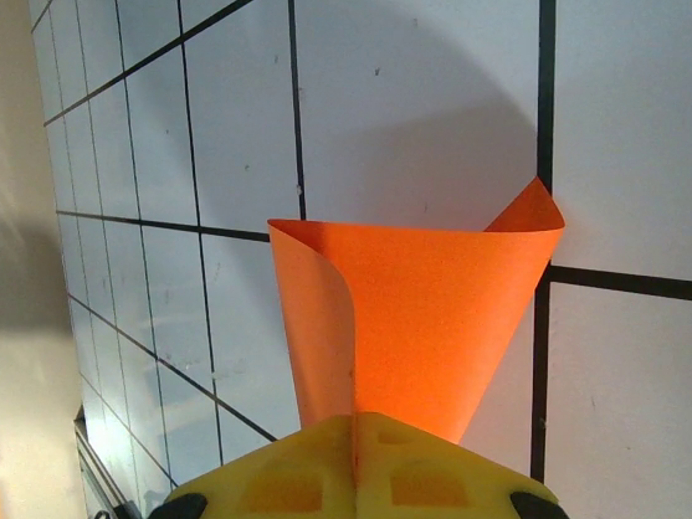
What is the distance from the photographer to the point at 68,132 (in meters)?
0.476

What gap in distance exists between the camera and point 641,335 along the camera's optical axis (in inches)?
4.13

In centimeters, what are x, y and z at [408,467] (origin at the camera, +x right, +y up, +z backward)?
(0.9, -3.0, -7.1)

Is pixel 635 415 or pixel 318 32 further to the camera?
pixel 318 32

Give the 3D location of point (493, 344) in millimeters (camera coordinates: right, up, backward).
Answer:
(36, -21, -120)

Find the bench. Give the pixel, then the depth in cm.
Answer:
(642, 144), 9.9 cm

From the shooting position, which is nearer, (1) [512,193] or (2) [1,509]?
(1) [512,193]

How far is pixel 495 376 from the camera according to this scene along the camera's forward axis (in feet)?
0.444

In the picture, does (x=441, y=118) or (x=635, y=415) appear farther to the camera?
(x=441, y=118)

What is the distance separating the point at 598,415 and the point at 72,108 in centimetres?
49.4

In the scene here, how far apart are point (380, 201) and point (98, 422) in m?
0.548

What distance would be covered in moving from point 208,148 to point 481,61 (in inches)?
6.39

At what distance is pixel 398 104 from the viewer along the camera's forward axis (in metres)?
0.148

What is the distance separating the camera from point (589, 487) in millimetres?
118

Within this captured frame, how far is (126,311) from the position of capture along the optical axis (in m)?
0.408

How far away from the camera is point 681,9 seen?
9.1cm

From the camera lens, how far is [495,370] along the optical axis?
0.131 meters

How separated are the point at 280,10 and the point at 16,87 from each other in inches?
22.70

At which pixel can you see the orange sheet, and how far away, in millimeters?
(413,318), 110 millimeters
